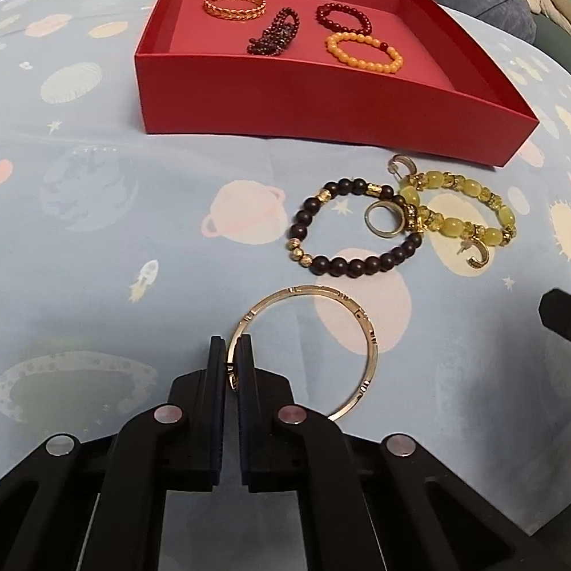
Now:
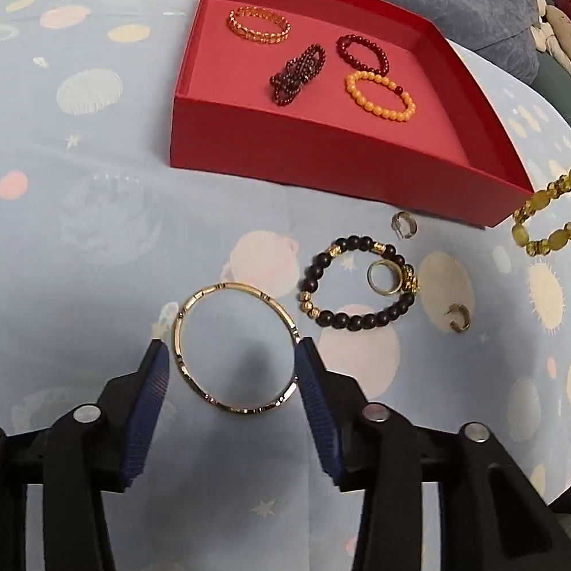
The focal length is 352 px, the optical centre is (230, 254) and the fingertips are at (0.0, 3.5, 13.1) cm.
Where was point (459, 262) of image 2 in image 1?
[470, 202]
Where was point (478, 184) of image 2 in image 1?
[477, 117]
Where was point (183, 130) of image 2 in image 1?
[150, 89]
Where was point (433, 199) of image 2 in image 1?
[431, 138]
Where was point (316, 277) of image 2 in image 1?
[305, 223]
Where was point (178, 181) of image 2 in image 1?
[154, 145]
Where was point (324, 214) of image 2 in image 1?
[311, 161]
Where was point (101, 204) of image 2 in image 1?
[80, 176]
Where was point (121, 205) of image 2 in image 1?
[99, 174]
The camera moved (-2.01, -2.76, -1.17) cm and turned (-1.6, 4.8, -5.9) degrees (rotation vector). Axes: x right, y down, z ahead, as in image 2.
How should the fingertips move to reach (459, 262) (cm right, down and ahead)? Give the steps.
Same point in image 1: (470, 202)
Lens distortion: too large to triangulate
Depth ≈ 20.2 cm
Right of the camera ≈ 15.5 cm
Down from the camera ≈ 0.5 cm
From the fingertips = (right, down, depth) − fingertips = (15.5, 0.5, 20.2) − (0.0, 3.5, 13.1) = (15.5, -3.0, 7.1) cm
If I closed now, would that point be between the fingertips? no
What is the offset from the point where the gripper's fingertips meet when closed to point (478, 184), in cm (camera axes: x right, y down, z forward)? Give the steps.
Same point in image 1: (477, 117)
Lens distortion: too large to triangulate
Depth ≈ 17.3 cm
Right of the camera ≈ 15.1 cm
Down from the camera ≈ -4.3 cm
From the fingertips = (right, down, depth) − fingertips = (15.1, -4.3, 17.3) − (0.0, 3.5, 13.1) = (15.1, -7.8, 4.2) cm
If I closed now, would that point be between the fingertips? no
